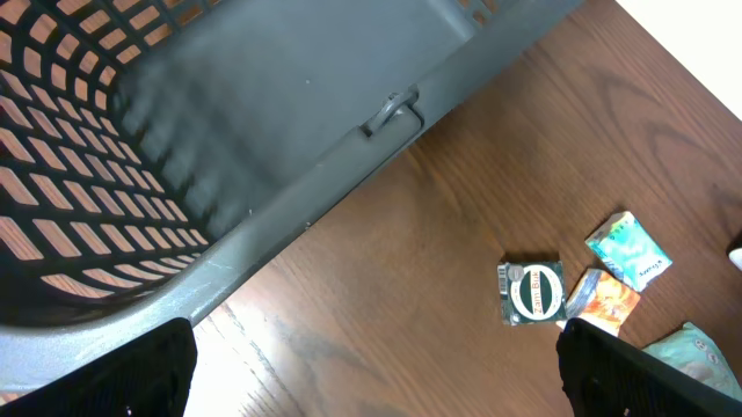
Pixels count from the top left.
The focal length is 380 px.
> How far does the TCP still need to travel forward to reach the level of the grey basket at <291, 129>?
11.8 inches
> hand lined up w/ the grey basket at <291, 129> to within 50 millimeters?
no
